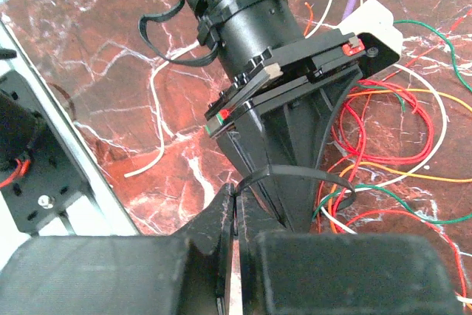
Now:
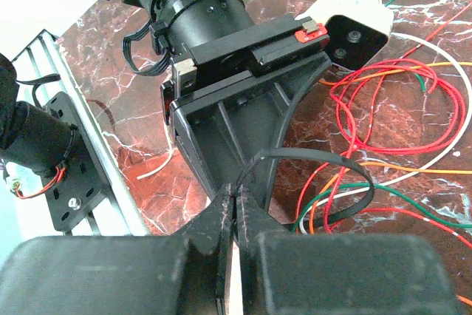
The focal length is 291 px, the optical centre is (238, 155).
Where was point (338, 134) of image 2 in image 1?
[331, 144]
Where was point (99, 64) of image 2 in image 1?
[62, 44]
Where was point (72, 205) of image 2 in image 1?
[42, 203]
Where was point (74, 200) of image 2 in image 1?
[45, 197]
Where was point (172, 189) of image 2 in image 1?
[165, 188]
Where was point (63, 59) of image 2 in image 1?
[9, 31]
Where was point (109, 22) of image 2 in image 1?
out of view
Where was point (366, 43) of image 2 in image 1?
moved
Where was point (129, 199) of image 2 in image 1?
[113, 197]
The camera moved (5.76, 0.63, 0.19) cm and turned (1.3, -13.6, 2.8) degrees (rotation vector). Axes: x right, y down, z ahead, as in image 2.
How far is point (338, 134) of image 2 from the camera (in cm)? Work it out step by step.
In image 1: (331, 144)
Lens distortion: small
Without the rotation = (331, 144) rotated by (-1.3, 13.6, -2.8) degrees = (414, 143)
Parallax in x = 414 - 338 = 76 px
Pixels from centre = 414 - 238 = 176 px
Depth = (focal length * move right - pixels from centre * move ahead) / parallax = (291 * 5.76 - 176 * 0.19) / 76 = (1676.16 - 33.44) / 76 = 1642.72 / 76 = 21.6 cm
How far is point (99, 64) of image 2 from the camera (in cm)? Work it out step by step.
In image 1: (62, 44)
Lens distortion: small
Without the rotation = (62, 44) rotated by (-1.3, 13.6, -2.8) degrees = (142, 69)
Parallax in x = 142 - 99 = 43 px
Pixels from centre = 142 - 238 = -96 px
Depth = (focal length * move right - pixels from centre * move ahead) / parallax = (291 * 5.76 - (-96) * 0.19) / 43 = (1676.16 - (-18.24)) / 43 = 1694.4 / 43 = 39.4 cm
